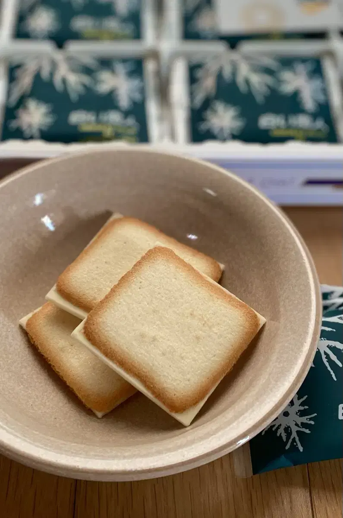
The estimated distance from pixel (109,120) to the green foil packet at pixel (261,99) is 3 inches.
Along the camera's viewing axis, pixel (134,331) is 8 inches out.
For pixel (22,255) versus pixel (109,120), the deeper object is pixel (109,120).
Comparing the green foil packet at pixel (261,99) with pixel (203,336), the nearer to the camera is pixel (203,336).
